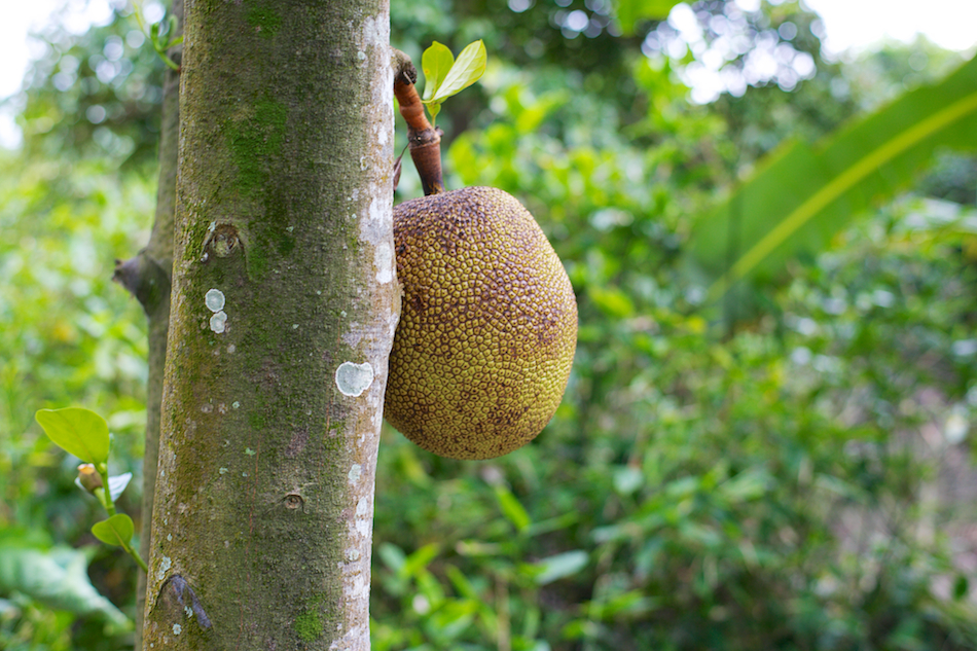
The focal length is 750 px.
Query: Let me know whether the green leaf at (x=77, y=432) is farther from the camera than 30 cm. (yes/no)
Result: yes
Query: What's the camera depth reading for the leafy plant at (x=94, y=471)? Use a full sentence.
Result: The estimated depth of the leafy plant at (x=94, y=471) from the camera is 72.2 cm.
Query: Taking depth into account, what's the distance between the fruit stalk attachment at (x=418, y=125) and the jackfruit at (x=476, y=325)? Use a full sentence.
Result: The 3D distance between the fruit stalk attachment at (x=418, y=125) and the jackfruit at (x=476, y=325) comes to 21.7 cm.
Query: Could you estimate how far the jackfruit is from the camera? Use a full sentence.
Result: The camera sees the jackfruit at a depth of 75.3 cm.
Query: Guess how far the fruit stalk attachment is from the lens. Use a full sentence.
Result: The fruit stalk attachment is at a depth of 78.0 cm.
